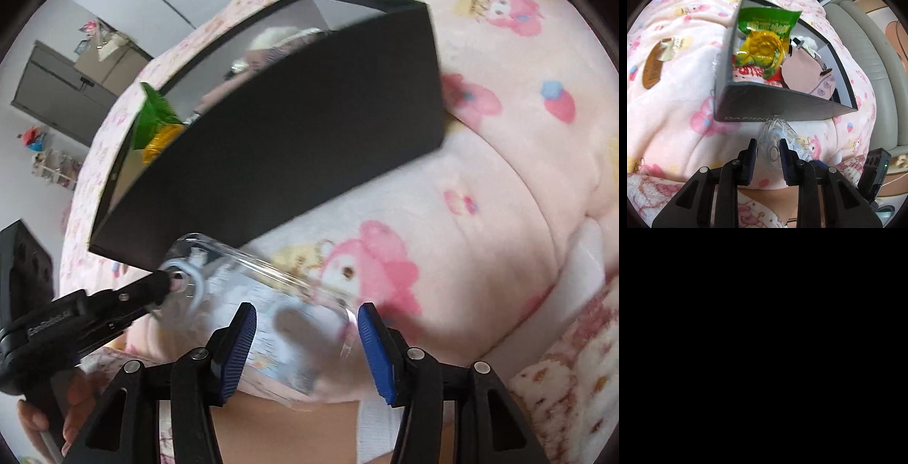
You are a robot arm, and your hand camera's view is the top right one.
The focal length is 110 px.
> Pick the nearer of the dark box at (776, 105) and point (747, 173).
Point (747, 173) is nearer the lens.
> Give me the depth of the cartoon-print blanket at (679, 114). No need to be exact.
Its depth is about 11 centimetres.
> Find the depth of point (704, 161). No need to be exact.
It's about 12 centimetres away.
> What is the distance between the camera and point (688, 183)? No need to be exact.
Somewhere near 5 centimetres.
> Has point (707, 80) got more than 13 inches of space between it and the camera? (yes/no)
no
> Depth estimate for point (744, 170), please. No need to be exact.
Approximately 7 centimetres.
